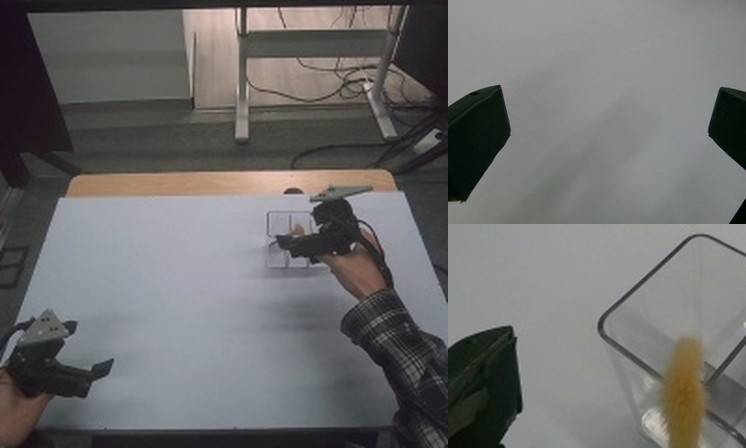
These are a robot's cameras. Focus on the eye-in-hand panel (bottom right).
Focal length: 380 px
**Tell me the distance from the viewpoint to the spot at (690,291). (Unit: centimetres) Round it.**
16 centimetres

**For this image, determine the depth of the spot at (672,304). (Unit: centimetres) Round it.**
16 centimetres

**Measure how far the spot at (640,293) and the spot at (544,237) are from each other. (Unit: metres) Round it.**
0.20 metres

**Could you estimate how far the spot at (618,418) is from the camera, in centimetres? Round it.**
22 centimetres

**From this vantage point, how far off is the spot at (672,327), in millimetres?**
167 millimetres

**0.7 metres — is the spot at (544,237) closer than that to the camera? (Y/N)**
Y

